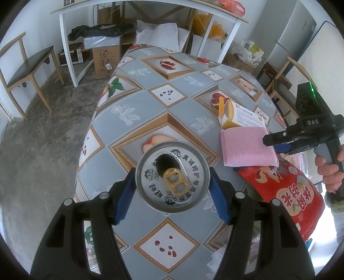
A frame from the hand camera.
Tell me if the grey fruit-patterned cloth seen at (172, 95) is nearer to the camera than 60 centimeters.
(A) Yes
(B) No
(A)

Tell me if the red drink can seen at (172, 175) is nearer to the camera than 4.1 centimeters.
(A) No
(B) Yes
(A)

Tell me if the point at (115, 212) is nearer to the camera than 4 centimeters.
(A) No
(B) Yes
(A)

